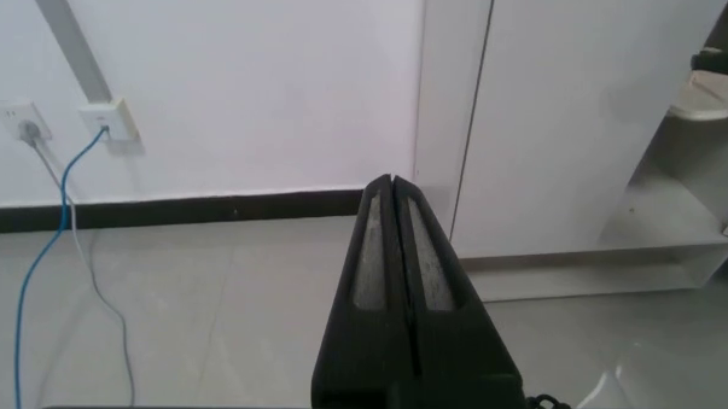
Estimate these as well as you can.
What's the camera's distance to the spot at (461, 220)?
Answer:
62.2cm.
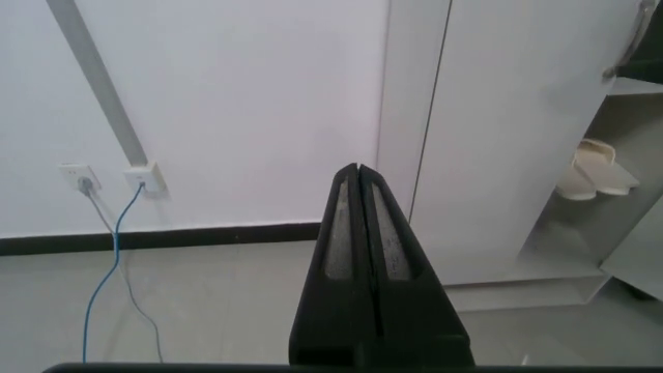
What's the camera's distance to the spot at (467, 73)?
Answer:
45.5cm.
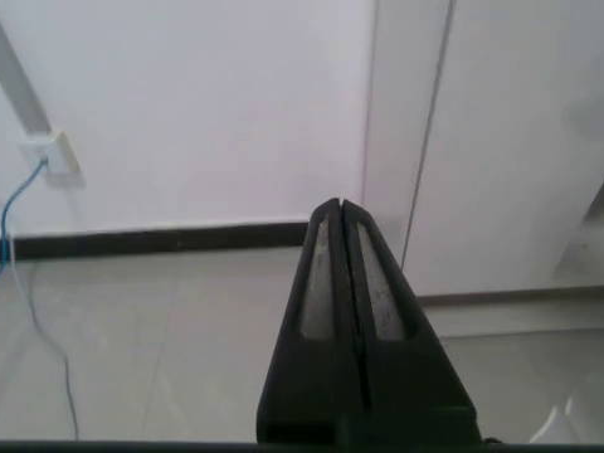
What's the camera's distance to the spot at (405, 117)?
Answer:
53.1cm.
